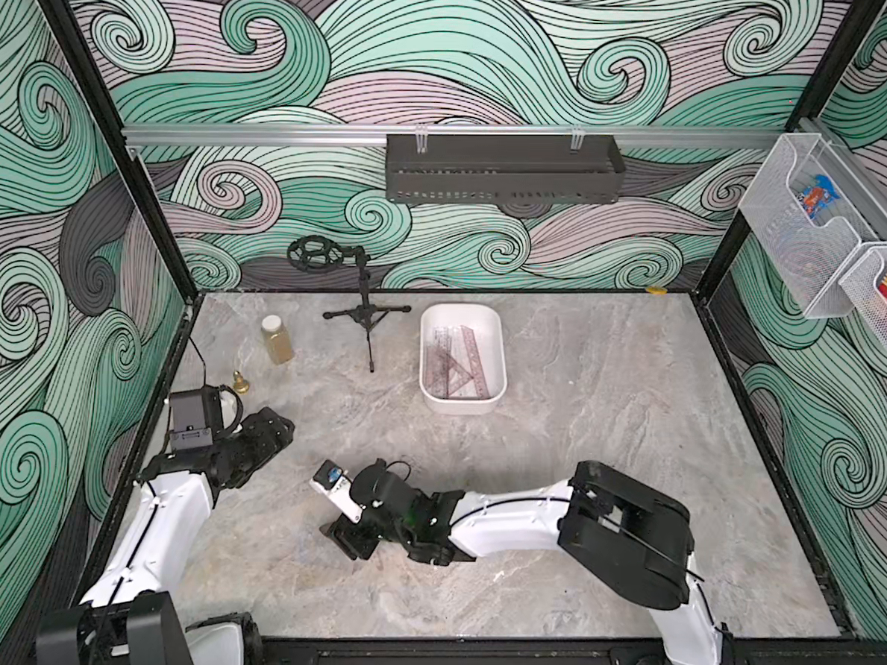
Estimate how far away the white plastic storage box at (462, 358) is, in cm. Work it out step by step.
Actual span ≈ 23.5 cm
Edges: (462, 302), (462, 414)
Span in the image = 414 − 302 = 112 px
Focal length ≈ 540 px
Depth = focal length × actual span / span in the image = 540 × 23.5 / 112 = 113.3 cm
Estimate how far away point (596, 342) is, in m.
1.148
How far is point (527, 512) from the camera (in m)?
0.559
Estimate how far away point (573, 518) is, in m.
0.506
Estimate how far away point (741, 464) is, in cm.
96.2
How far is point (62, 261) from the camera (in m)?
0.848
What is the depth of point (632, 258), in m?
1.219
